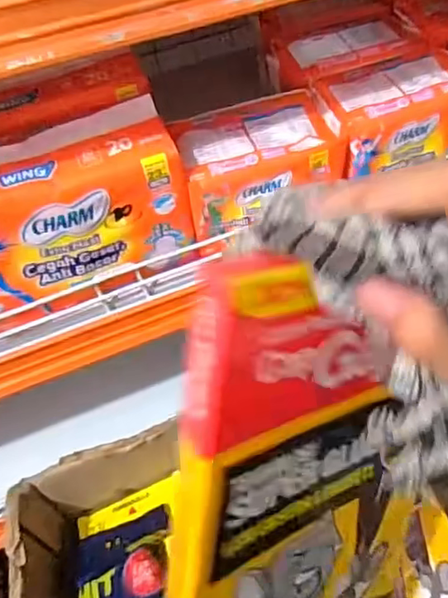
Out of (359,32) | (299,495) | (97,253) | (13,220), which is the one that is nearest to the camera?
(299,495)

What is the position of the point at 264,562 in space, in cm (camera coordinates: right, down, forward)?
(1.8, 11.0, 25.6)

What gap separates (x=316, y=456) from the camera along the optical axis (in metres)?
0.249

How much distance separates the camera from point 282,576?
0.888 feet

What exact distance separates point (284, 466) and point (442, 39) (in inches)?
16.83

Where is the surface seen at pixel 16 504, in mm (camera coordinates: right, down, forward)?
(-176, 173, 537)

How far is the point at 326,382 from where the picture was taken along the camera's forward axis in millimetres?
232

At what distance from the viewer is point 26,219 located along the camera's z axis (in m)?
0.395

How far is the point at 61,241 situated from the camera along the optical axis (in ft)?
1.369

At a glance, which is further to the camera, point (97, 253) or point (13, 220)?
point (97, 253)

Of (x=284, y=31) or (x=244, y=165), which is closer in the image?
(x=244, y=165)

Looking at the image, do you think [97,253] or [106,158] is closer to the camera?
[106,158]

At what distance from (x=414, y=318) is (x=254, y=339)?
0.053 meters

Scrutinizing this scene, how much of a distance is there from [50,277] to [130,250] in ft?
0.198

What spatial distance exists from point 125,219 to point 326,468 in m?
0.242

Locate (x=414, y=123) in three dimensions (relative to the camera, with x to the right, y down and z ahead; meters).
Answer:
(0.153, -0.142, 0.440)

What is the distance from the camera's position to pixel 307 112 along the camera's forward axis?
446mm

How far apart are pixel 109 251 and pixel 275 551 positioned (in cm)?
25.4

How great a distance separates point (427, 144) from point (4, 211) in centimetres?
33.0

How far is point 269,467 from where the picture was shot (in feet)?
0.767

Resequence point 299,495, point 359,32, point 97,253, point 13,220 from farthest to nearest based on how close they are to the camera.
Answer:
point 359,32 > point 97,253 > point 13,220 > point 299,495

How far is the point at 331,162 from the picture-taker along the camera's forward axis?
0.436 metres

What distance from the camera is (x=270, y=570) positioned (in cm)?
26.1
